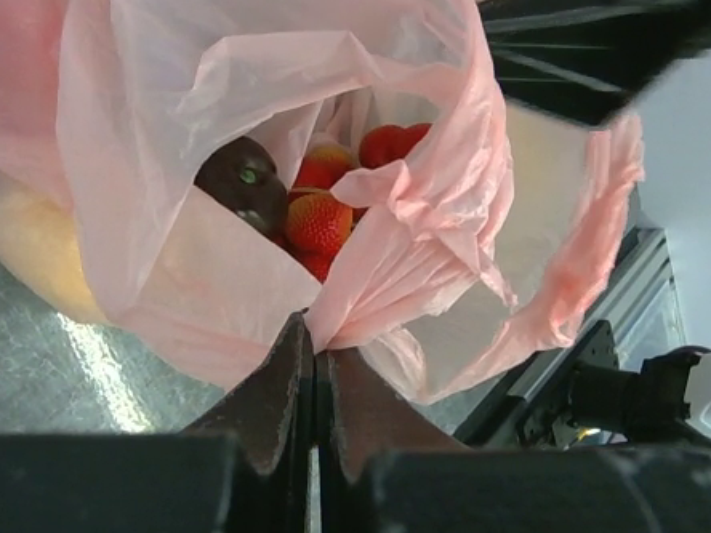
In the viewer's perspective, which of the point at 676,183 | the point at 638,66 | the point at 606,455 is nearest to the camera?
the point at 606,455

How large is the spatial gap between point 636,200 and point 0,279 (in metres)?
0.74

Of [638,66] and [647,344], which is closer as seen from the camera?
[638,66]

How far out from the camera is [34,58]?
21.4cm

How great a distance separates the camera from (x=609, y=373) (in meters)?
0.63

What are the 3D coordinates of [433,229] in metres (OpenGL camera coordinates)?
(0.016, 0.008, -0.130)

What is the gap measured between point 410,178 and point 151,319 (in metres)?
0.09

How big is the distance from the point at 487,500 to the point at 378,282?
9.7 centimetres

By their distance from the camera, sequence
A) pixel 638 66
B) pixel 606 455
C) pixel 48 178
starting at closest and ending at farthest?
1. pixel 606 455
2. pixel 638 66
3. pixel 48 178

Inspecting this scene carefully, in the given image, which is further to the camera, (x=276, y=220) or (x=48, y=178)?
(x=276, y=220)

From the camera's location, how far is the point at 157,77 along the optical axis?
0.16 m

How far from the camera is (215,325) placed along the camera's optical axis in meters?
0.17

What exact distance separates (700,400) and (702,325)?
0.40m

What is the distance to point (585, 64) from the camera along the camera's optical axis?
7.61 inches

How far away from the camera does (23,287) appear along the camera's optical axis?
0.29 meters

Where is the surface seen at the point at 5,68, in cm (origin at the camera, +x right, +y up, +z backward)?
(-12.7, 7.2, -21.8)

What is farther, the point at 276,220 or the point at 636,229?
the point at 636,229

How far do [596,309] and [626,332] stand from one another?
0.275ft

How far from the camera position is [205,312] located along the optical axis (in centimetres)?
17.0

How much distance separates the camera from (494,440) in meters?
0.57

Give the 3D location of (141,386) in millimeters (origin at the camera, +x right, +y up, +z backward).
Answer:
(-117, -65, -338)

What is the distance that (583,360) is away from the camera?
67.3 cm

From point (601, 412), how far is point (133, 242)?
562mm
